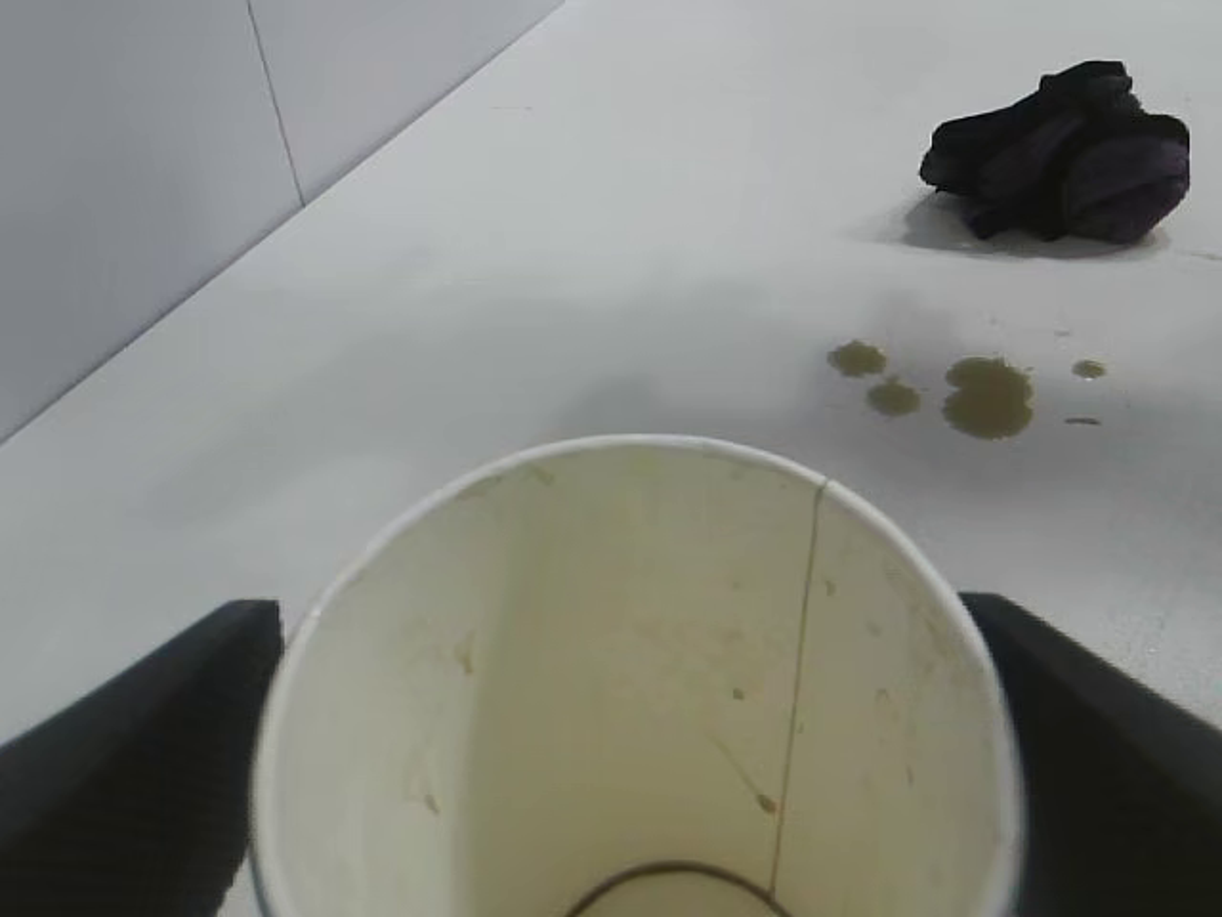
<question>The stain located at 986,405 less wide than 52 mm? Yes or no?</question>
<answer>yes</answer>
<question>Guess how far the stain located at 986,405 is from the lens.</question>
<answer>282 mm</answer>
